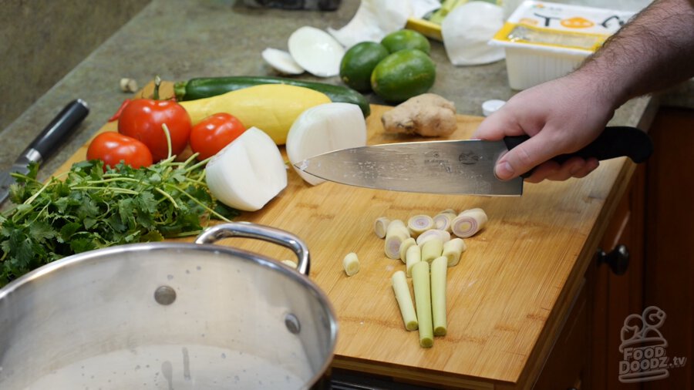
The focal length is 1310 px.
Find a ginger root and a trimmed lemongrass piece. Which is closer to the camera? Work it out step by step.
Ginger root: at (422, 116), depth ≈ 139.0 cm
Trimmed lemongrass piece: at (422, 302), depth ≈ 115.0 cm
Comparison: 115.0 < 139.0
Answer: trimmed lemongrass piece
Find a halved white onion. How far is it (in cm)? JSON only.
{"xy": [247, 171], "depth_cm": 129.7}
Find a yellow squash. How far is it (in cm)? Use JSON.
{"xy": [261, 107], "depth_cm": 140.9}
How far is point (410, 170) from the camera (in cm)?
127.2
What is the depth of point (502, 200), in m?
1.31
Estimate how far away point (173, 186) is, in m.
1.26
